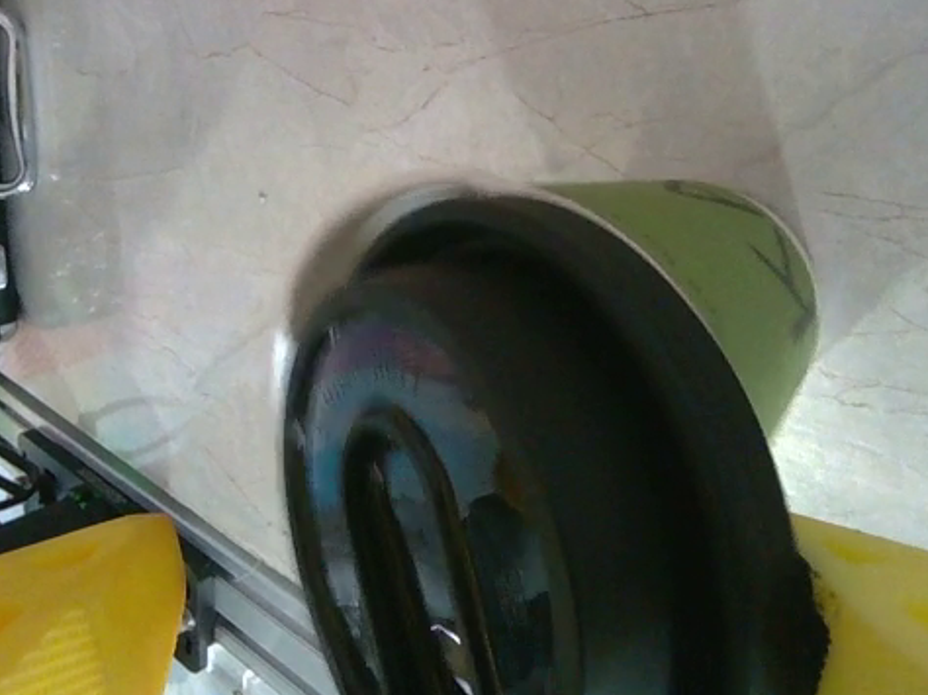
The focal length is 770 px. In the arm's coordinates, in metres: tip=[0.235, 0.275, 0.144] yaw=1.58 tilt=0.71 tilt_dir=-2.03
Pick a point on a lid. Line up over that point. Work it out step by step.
Lid: pixel (513, 517)
Going straight down, the gripper lands at: (457, 555)
Gap right in the image ≈ 0.012 m
Gap up in the image ≈ 0.011 m
Image right, in the arm's axes = (cos(yaw), sin(yaw)) = (cos(1.58), sin(1.58)) = (-0.009, 1.000)
Image up, in the arm's axes = (-sin(yaw), cos(yaw)) = (-1.000, -0.009)
Move = gap right × image right + gap up × image up = 0.012 × (-0.009, 1.000) + 0.011 × (-1.000, -0.009) = (-0.011, 0.012) m
Goal = tip + move = (0.235, 0.275) + (-0.011, 0.012) = (0.224, 0.287) m
Distance to move = √((-0.011)² + 0.012²) = 0.016 m
Lined up already (within 0.02 m)? 0.016 < 0.02, so yes
